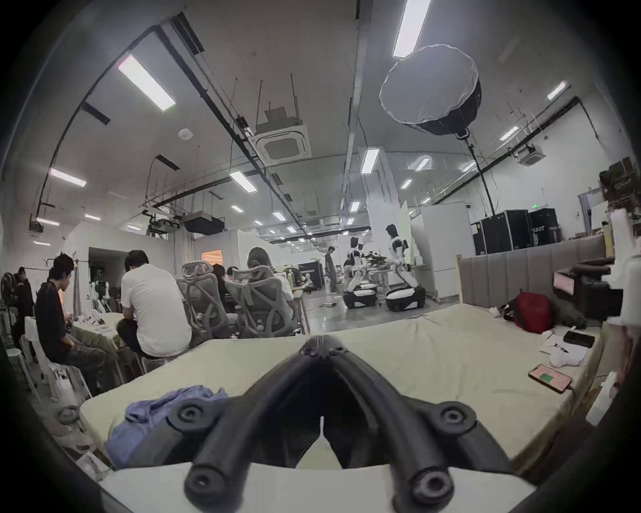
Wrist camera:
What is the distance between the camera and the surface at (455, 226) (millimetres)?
That's 2952 millimetres.
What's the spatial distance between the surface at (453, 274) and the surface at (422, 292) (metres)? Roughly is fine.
Around 0.75 metres.
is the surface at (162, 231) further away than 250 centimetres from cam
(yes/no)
yes
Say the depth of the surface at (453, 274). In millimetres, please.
I'd say 2945 millimetres.
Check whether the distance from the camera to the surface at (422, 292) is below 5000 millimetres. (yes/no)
yes
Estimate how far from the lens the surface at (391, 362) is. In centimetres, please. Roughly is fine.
The surface at (391, 362) sits about 68 centimetres away.
